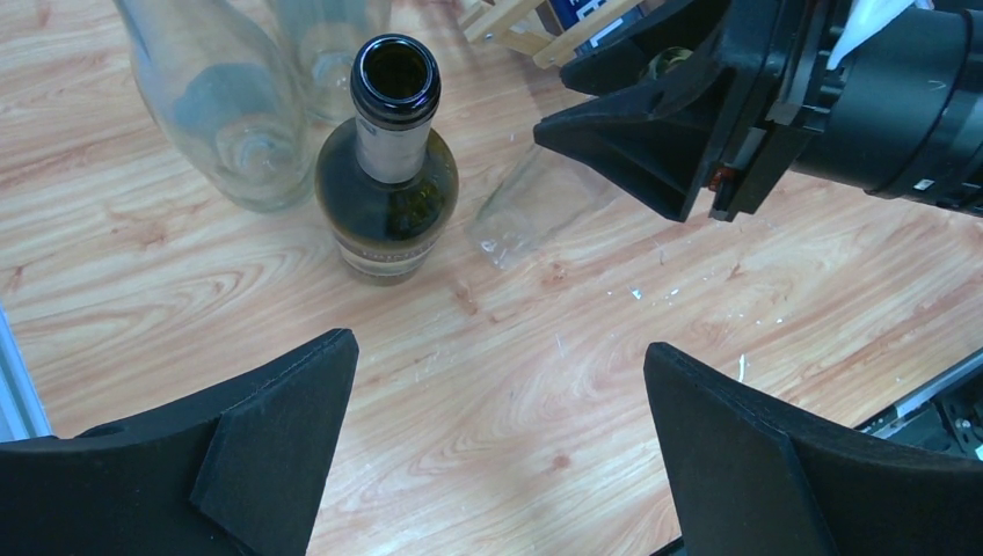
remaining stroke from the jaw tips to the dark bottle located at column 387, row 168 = 8 cm
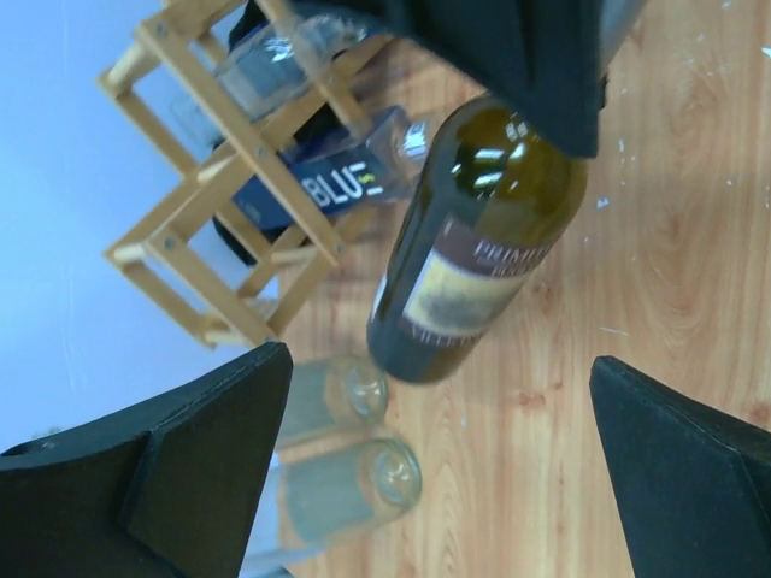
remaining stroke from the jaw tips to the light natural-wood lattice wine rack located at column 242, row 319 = 16 cm
